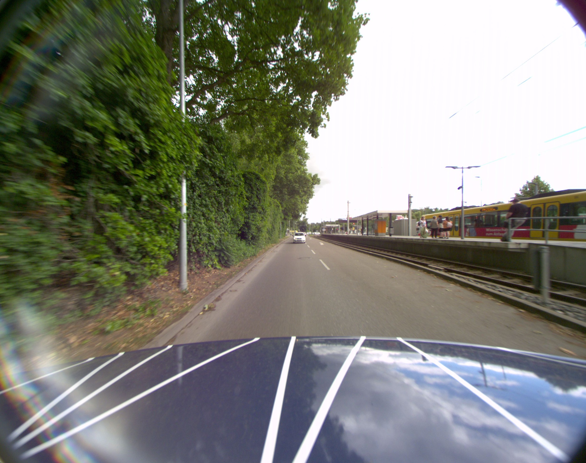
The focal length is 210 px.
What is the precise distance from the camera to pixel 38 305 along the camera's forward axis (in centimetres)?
235

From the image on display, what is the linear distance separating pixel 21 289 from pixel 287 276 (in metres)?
6.33

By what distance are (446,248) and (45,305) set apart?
1353 cm

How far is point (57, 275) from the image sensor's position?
96.4 inches

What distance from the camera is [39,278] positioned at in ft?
7.02

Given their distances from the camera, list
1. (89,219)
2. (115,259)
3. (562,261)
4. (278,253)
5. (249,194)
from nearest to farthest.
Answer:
(89,219) → (115,259) → (562,261) → (249,194) → (278,253)

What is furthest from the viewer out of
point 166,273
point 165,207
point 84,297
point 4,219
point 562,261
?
point 562,261

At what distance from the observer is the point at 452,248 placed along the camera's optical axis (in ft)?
33.5

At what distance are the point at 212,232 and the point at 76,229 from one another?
11.8 feet

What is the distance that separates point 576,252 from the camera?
623 centimetres

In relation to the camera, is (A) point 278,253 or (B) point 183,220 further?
(A) point 278,253

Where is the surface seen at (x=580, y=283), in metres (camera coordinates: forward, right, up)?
(6.05, 8.41, -1.47)

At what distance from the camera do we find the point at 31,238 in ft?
7.50

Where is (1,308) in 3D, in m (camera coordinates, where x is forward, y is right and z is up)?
(1.92, -2.73, -0.70)

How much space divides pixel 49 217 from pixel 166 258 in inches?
83.1

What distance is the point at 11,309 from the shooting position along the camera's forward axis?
1.95m

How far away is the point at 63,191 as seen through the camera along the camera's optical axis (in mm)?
2949

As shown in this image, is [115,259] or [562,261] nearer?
[115,259]

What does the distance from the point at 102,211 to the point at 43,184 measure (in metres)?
0.60

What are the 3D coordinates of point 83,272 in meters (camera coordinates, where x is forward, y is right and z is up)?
(2.68, -2.74, -0.50)

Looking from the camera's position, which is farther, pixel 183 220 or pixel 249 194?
pixel 249 194

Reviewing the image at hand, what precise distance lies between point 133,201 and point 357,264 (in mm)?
9186

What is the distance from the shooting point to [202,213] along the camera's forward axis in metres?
6.14
